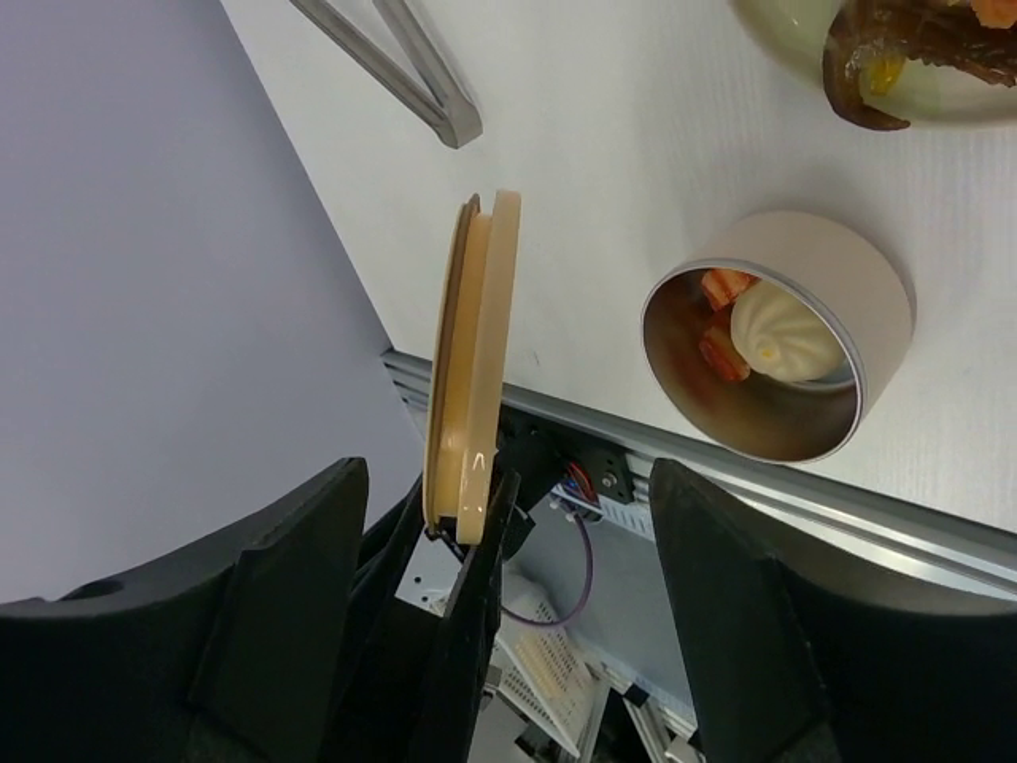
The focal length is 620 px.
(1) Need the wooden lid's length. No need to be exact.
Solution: 3 inches
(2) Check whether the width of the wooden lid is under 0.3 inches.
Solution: No
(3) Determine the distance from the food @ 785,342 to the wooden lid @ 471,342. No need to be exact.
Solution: 8 inches
